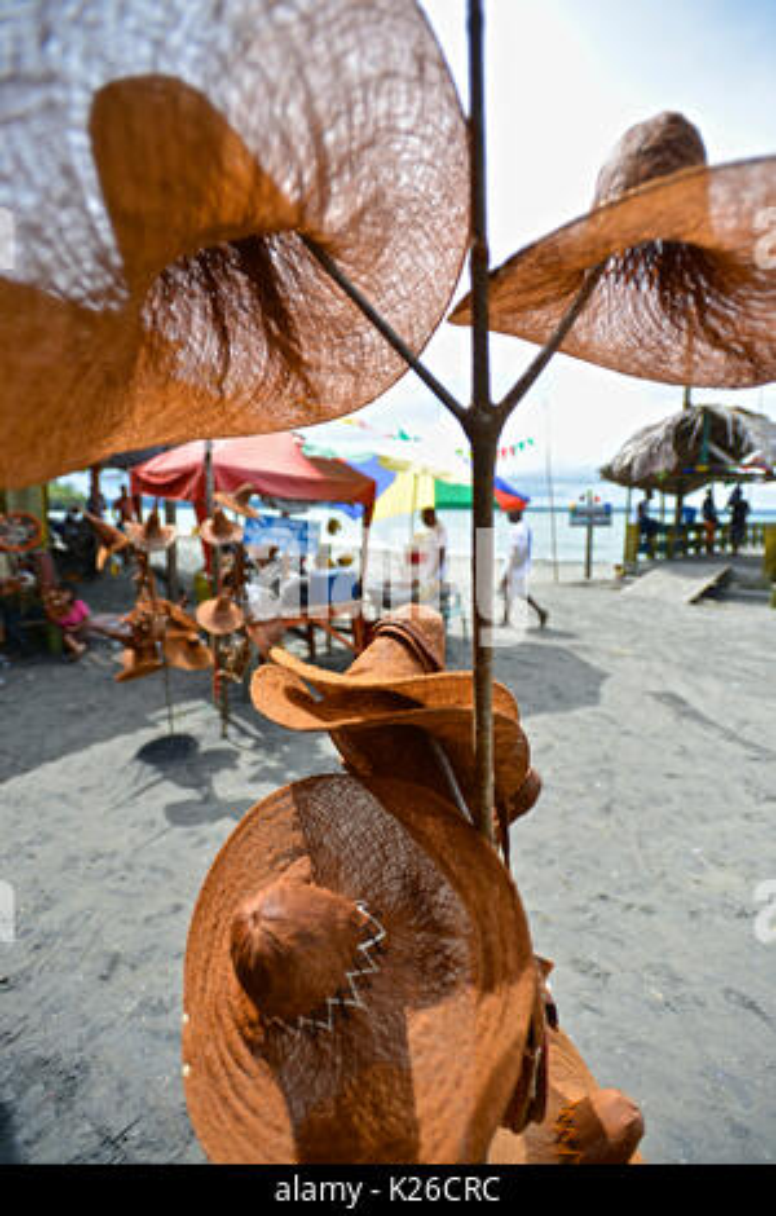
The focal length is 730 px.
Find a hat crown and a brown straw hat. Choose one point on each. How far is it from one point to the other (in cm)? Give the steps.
Hat crown: at (293, 948), depth: about 83.2 cm
Brown straw hat: at (355, 984), depth: about 90.2 cm
Offset in the image plane: about 10.3 cm
Depth offset = 90.2 - 83.2 = 7.0 cm
Straight-line distance = sqrt(offset in the image plane^2 + depth offset^2) = sqrt(10.3^2 + 7.0^2) = 12.5 cm
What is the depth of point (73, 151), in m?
0.62
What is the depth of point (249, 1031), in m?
0.92
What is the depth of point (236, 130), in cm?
65.8
